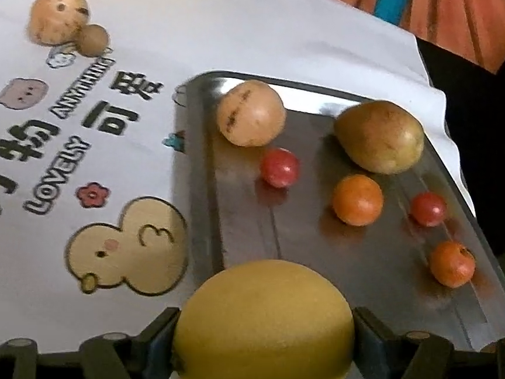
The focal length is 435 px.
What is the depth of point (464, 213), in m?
0.299
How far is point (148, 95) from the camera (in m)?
0.306
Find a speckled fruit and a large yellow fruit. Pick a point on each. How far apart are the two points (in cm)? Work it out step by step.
Speckled fruit: at (57, 16), depth ≈ 29.1 cm
Large yellow fruit: at (265, 341), depth ≈ 11.9 cm
Gap in the image plane ≈ 25.2 cm
Depth gap = 29.1 − 11.9 = 17.2 cm
Distance = √(gap in the image plane² + depth gap²) = √(25.2² + 17.2²) = 30.5 cm
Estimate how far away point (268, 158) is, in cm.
27.1
